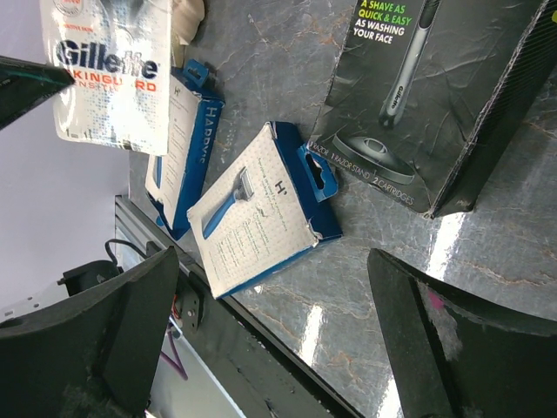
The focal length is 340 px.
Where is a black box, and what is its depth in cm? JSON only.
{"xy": [438, 80], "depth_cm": 16.9}
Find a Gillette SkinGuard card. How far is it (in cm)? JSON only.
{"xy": [110, 43], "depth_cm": 26.4}
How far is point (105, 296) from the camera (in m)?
0.093
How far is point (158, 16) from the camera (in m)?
0.253
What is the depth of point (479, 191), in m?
0.198
